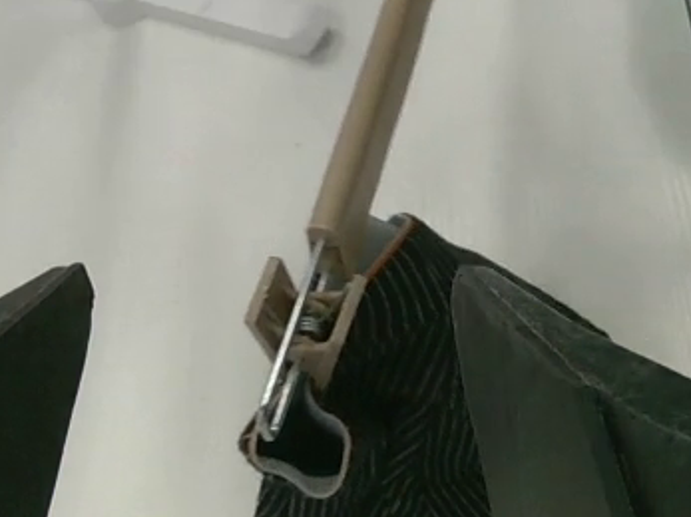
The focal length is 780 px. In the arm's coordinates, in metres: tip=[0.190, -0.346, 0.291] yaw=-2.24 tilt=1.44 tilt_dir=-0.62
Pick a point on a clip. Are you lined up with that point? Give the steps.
Clip: at (305, 360)
Going straight down, the gripper lands at: (480, 503)
Gap right in the picture ~ -0.016 m
Gap up in the picture ~ 0.008 m
Picture right, in the arm's axes = (cos(yaw), sin(yaw)) = (cos(-2.24), sin(-2.24)) = (-0.620, -0.784)
Picture up, in the arm's axes = (-sin(yaw), cos(yaw)) = (0.784, -0.620)
Move = gap right * picture right + gap up * picture up = -0.016 * (-0.620, -0.784) + 0.008 * (0.784, -0.620) = (0.016, 0.008) m
New position = tip + move = (0.190, -0.346) + (0.016, 0.008) = (0.206, -0.338) m
Distance to move = sqrt(0.016**2 + 0.008**2) = 0.018 m
Lined up (within 0.02 m)? 0.018 < 0.02, so yes
